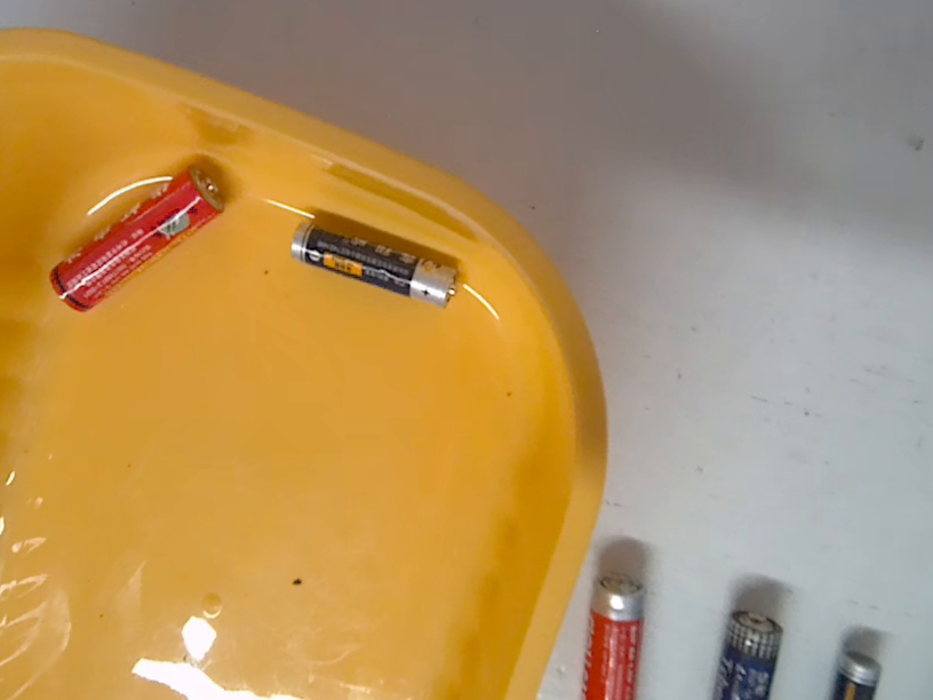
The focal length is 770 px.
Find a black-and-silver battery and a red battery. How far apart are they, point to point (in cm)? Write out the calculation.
Black-and-silver battery: pixel (427, 279), depth: about 19.2 cm
Red battery: pixel (183, 208), depth: about 19.5 cm
Offset in the image plane: about 6.4 cm
Depth offset = 19.5 - 19.2 = 0.3 cm
Distance = sqrt(offset in the image plane^2 + depth offset^2) = sqrt(6.4^2 + 0.3^2) = 6.4 cm
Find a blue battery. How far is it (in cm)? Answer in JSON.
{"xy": [755, 637], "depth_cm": 19.1}
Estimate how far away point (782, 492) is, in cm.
19.9
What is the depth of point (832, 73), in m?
0.189
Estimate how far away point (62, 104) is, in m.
0.168
